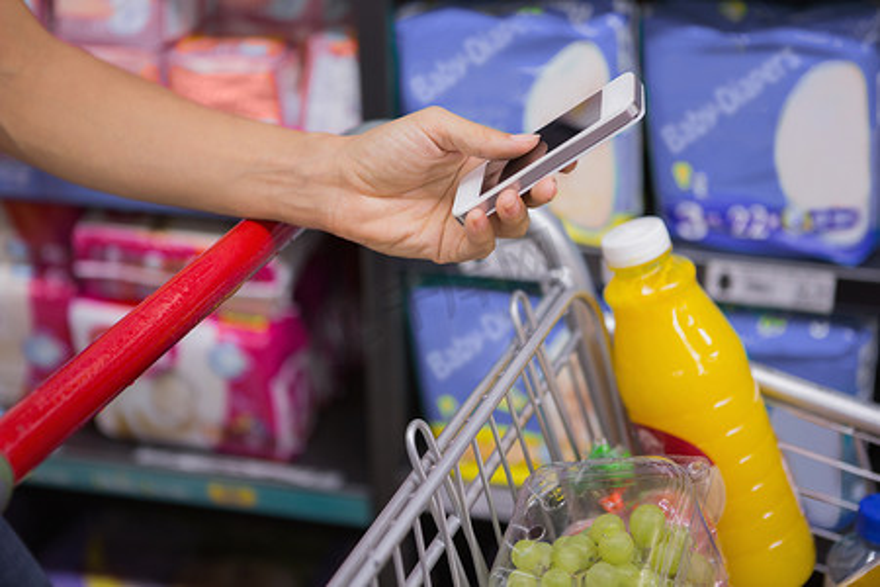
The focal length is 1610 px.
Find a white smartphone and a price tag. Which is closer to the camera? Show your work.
White smartphone: at (556, 145), depth ≈ 89.1 cm
Price tag: at (771, 286), depth ≈ 139.5 cm
Comparison: 89.1 < 139.5
Closer: white smartphone
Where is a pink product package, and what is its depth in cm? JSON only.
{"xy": [214, 386], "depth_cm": 164.3}
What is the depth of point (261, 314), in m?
1.625
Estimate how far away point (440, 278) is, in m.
1.548
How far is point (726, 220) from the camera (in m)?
1.393
